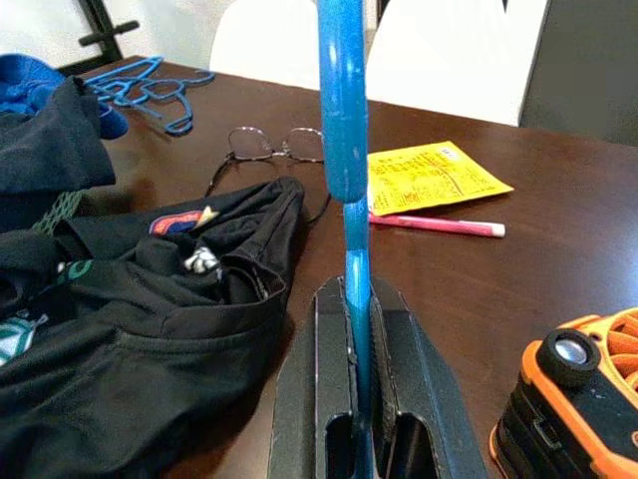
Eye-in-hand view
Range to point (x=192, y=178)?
463 millimeters
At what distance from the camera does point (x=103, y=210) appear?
434 millimeters
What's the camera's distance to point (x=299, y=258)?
339 millimeters
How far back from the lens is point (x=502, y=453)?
190 millimeters
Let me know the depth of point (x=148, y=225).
323 millimeters
